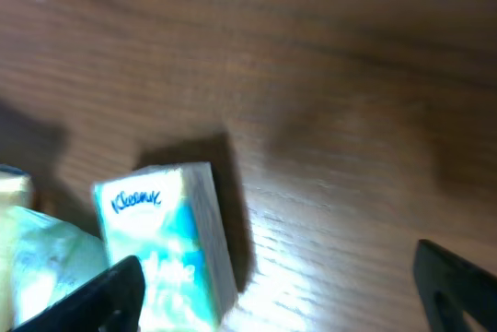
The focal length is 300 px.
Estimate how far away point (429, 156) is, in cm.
12.1
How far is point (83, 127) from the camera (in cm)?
17.2
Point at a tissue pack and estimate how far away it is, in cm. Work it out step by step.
Pixel: (156, 204)
Endpoints: (111, 263), (225, 239)
Apparent size = √((225 − 111)² + (263 − 239)²) = 116 px
Actual size ≈ 5.5 cm
Depth = focal length × actual size / apparent size = 300 × 5.5 / 116 = 14.2 cm
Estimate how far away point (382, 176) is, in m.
0.127
